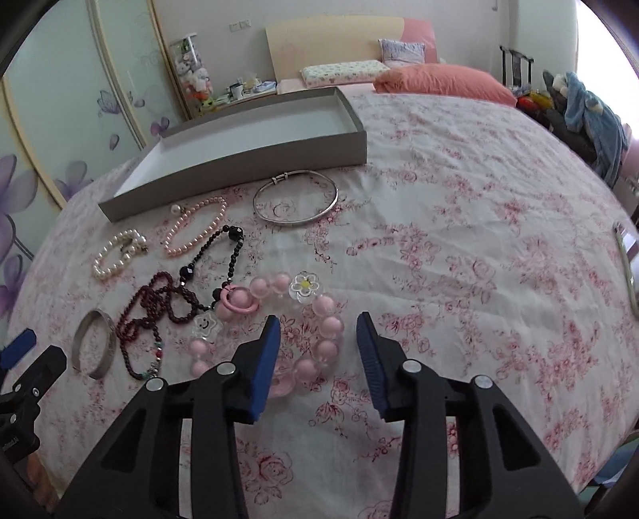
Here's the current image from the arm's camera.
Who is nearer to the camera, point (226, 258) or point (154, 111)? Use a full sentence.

Comparing point (226, 258) with point (154, 111), the nearer to the camera is point (226, 258).

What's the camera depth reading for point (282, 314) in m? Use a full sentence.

Point (282, 314) appears at a camera distance of 0.138 m.

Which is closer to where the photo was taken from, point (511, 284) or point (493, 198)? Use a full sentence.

Between point (511, 284) and point (493, 198), the one more in the foreground is point (511, 284).

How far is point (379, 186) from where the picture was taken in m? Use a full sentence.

Measured from the camera, point (379, 186) is 0.196 m away.

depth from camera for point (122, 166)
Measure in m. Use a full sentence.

Judging by eye, point (122, 166) is 0.384 m from the camera.

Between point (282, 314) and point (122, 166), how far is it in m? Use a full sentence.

The segment joining point (122, 166) and point (282, 314) has a length of 0.534 m.

